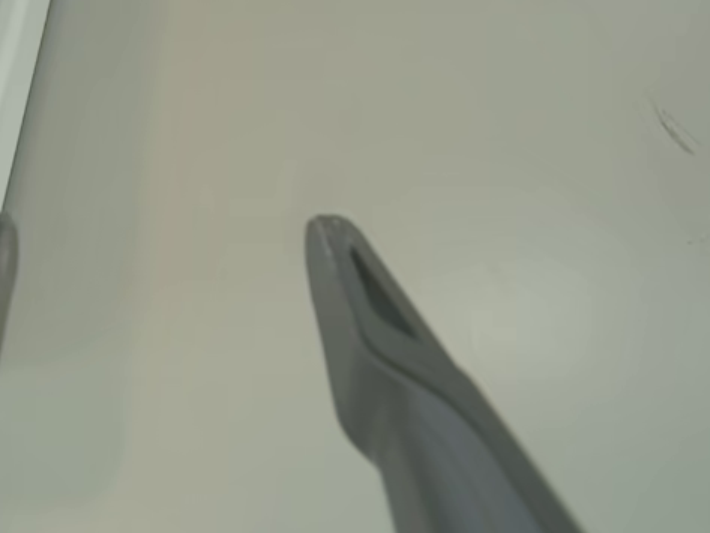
Of pixel (436, 373) and pixel (15, 159), which lies nearer to the camera? -> pixel (436, 373)
What distance separates pixel (209, 63) from pixel (436, 373)? (in centimeters) -> 53.2 cm
In this image, is pixel (643, 466) over 20 cm away from the camera? -> yes
Which is closer to where the photo was taken from, pixel (182, 391) or pixel (209, 63)? -> pixel (182, 391)
how far pixel (431, 135) from pixel (15, 159)
(in centimeters) -> 30.2 cm
